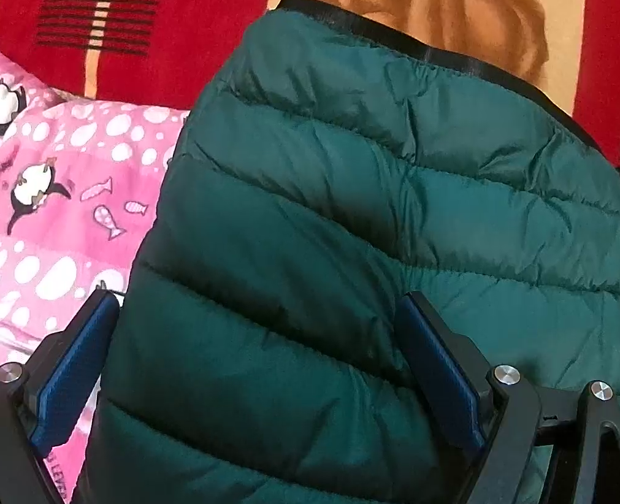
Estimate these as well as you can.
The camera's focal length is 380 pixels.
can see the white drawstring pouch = No.
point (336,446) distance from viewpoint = 95mm.
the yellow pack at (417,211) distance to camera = Yellow pack not found.
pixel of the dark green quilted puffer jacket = (416,215)
